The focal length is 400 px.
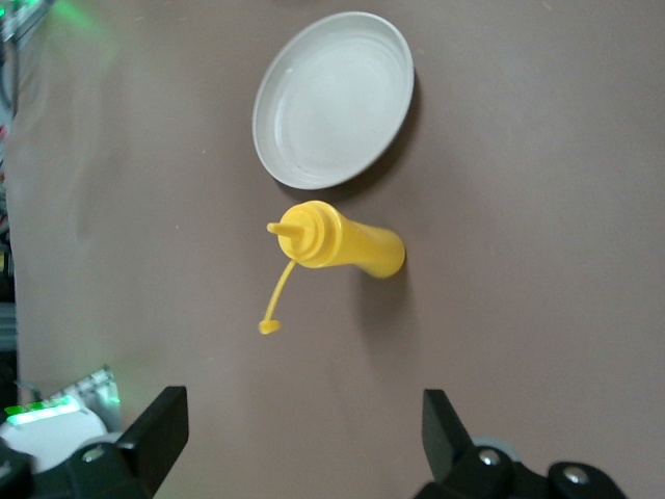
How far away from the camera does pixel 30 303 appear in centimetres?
68.8

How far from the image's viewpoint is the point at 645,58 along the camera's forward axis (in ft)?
1.01

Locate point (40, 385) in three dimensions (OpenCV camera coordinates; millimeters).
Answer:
(-422, 192, 569)

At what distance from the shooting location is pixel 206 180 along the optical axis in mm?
529

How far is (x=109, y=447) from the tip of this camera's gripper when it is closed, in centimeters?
7.5

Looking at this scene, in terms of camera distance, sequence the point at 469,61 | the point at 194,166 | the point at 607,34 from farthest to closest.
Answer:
the point at 194,166
the point at 469,61
the point at 607,34

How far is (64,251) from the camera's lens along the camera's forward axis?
66.9cm

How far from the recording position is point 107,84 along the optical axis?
28.44 inches

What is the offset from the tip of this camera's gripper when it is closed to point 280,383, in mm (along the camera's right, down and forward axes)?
(-45, 73, 241)

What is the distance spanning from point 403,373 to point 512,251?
137 mm

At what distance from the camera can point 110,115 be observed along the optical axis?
2.269 ft

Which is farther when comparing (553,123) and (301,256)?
(553,123)

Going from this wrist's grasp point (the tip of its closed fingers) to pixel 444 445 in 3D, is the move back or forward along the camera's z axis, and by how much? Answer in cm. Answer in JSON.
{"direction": "back", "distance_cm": 4.6}

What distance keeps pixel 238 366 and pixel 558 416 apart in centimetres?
30.5

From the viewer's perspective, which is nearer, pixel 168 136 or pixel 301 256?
pixel 301 256

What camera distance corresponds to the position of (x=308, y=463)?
14.58 inches

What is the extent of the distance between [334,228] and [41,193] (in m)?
0.76

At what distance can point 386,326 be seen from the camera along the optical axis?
0.36 metres

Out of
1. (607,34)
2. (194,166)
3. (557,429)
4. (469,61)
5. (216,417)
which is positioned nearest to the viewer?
(557,429)

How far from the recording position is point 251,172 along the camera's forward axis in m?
0.49

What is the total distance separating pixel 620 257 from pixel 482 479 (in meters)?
0.26

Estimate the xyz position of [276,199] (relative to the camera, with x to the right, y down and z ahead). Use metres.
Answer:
(-0.067, -0.060, 0.462)

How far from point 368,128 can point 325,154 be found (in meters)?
0.05

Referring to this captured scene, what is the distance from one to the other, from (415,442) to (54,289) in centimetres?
63.2

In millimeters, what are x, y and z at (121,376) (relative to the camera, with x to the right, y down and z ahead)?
(-283, 166, 528)

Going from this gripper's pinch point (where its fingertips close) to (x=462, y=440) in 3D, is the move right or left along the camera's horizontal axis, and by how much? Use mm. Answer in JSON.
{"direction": "right", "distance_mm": 47}

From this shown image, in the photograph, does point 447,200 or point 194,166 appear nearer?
point 447,200
